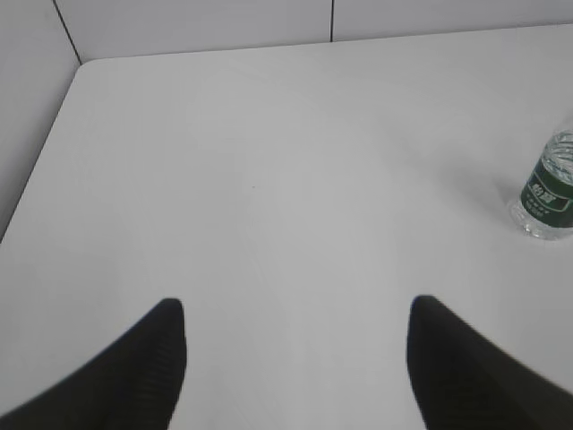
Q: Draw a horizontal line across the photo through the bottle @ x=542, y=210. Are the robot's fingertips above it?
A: No.
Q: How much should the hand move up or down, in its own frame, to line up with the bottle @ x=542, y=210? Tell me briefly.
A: It's 7.7 centimetres down in the gripper's frame.
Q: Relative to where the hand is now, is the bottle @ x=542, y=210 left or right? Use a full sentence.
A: Aligning the TCP with the bottle @ x=542, y=210 requires a shift to the right.
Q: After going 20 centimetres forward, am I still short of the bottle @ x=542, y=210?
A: yes
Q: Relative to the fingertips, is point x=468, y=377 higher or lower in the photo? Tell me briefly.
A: In the photo, point x=468, y=377 appears lower than the fingertips.
